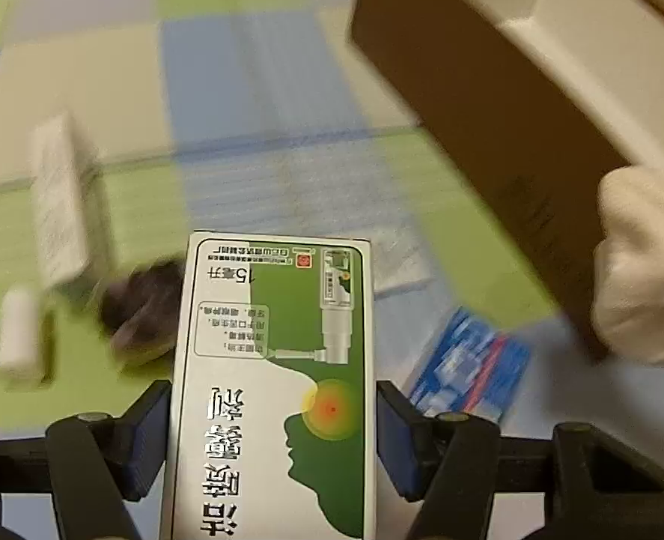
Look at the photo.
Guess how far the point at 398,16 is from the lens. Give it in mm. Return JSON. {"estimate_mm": 387}
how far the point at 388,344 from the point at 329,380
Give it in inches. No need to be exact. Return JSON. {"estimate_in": 7}
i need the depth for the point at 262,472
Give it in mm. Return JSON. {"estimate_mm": 125}
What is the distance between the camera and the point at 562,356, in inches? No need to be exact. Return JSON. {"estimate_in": 13}
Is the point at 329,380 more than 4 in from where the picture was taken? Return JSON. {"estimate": true}
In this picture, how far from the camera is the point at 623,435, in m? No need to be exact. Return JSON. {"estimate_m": 0.30}
